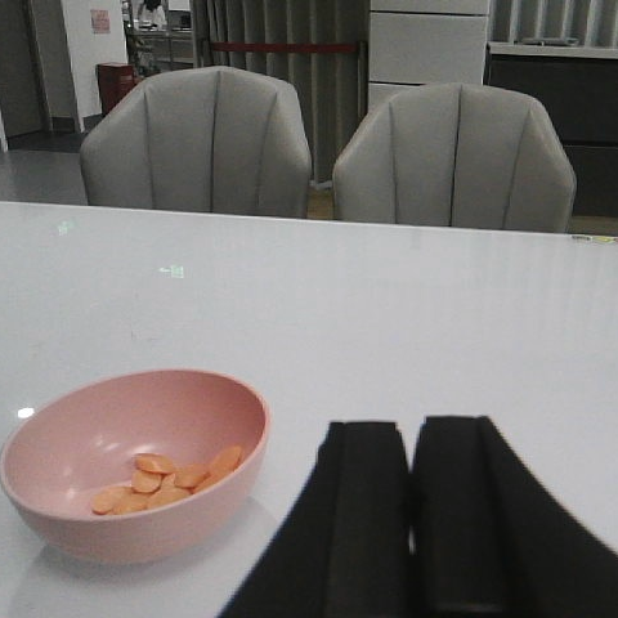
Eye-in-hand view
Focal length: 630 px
Tell me which way, left or right, the TCP should go for the pink bowl at (77, 447). Answer in a sentence. For the pink bowl at (77, 447), it's left.
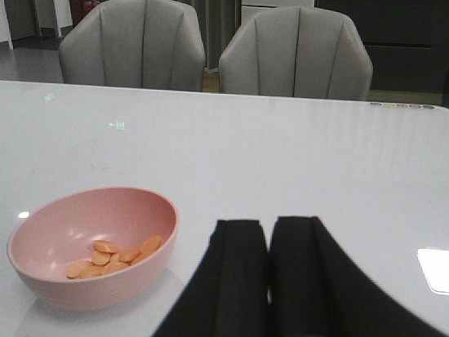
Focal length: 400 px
Tell me which way, left or right, the TCP should go for the pink bowl at (57, 237). Answer in a sentence. For the pink bowl at (57, 237), it's left.
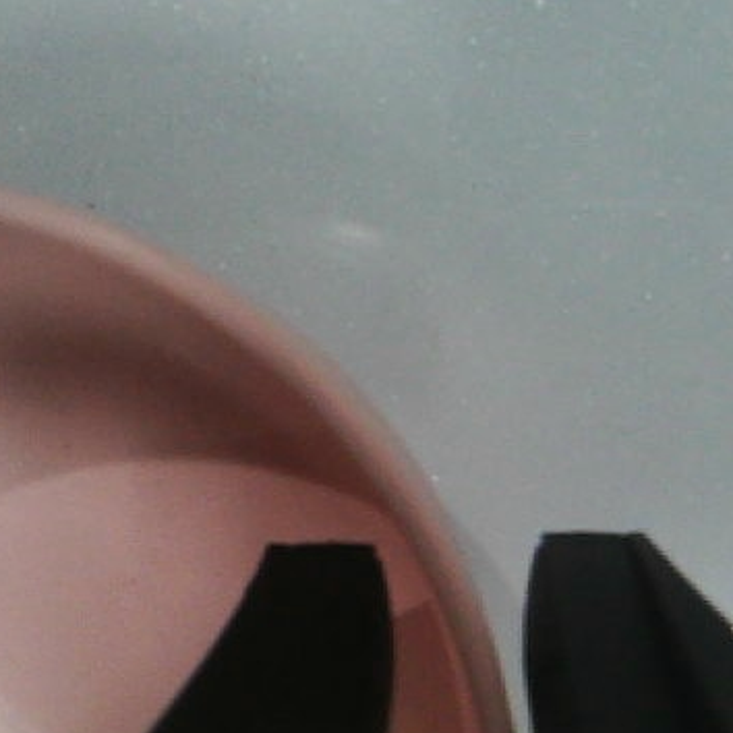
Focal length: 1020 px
Tell me which way, left or right, the TCP should go for the pink bowl at (50, 444). Answer in a sentence. For the pink bowl at (50, 444), it's left.
